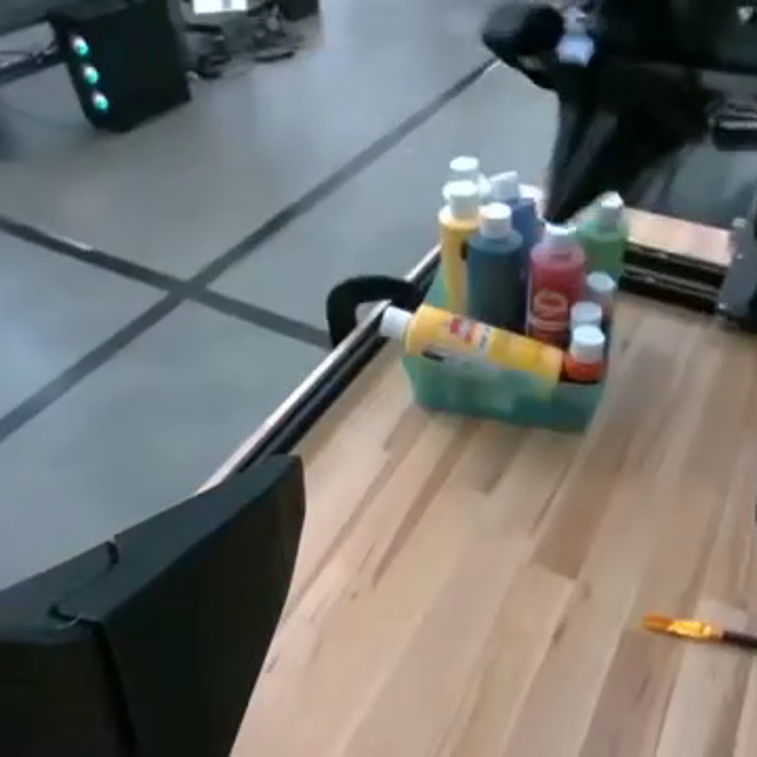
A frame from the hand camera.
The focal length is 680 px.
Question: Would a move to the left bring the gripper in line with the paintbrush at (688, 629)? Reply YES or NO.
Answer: NO

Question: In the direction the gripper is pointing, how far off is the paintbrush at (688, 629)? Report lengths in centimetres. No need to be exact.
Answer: 30

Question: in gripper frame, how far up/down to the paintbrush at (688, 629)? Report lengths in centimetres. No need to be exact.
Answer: 28 down

